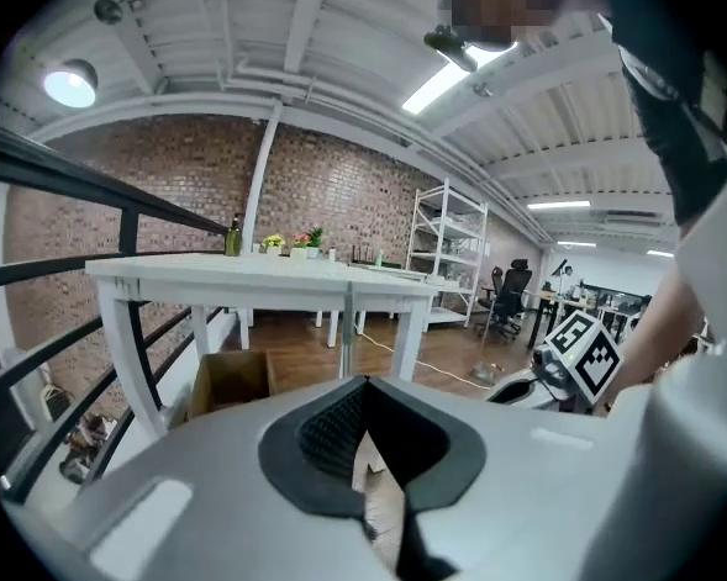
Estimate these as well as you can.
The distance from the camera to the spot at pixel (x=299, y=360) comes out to 1.11 m.
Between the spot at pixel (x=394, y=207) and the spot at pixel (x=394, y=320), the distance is 1.63 m.
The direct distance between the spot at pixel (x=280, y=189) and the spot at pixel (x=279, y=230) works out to 0.49 m.
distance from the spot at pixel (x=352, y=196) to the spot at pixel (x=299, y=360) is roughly 2.09 m
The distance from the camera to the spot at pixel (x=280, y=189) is 1.94 m.
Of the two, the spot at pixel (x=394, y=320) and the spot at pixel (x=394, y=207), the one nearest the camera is the spot at pixel (x=394, y=320).
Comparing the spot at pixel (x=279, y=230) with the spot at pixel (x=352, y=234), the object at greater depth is the spot at pixel (x=352, y=234).
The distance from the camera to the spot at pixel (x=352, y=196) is 2.31 m.
